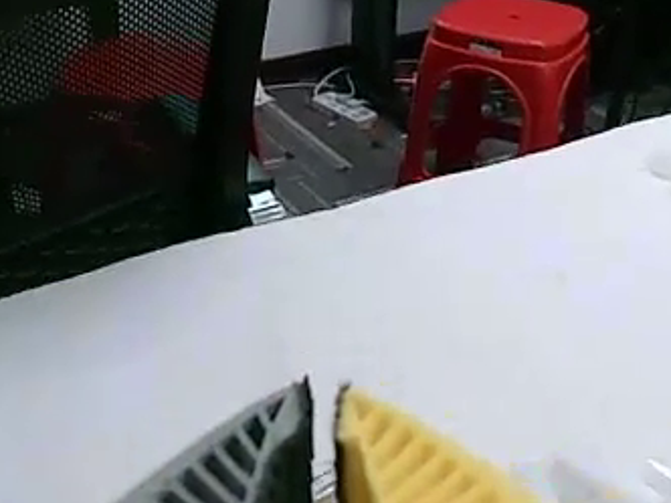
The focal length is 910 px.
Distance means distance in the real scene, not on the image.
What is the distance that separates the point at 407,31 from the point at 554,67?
84.2 cm

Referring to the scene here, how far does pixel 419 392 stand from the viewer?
0.432 metres

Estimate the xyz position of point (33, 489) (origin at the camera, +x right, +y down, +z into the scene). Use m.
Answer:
(-0.129, 0.102, 0.402)

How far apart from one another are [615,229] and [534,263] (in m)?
0.065

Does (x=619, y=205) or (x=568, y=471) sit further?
(x=619, y=205)

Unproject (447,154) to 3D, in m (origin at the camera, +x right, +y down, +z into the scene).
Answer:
(0.236, -0.204, 1.902)

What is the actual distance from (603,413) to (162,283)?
25.1 centimetres

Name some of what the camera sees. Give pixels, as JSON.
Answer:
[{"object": "red stool", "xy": [510, 73]}]

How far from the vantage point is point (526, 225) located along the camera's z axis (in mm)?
546

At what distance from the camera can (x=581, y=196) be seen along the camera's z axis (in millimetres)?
574

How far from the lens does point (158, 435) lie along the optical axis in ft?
1.391

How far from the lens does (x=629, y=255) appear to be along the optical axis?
0.516 meters

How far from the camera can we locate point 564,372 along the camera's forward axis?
1.442ft

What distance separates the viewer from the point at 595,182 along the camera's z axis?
1.926ft

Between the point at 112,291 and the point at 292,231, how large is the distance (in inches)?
4.37

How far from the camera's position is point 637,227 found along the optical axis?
53.9 cm
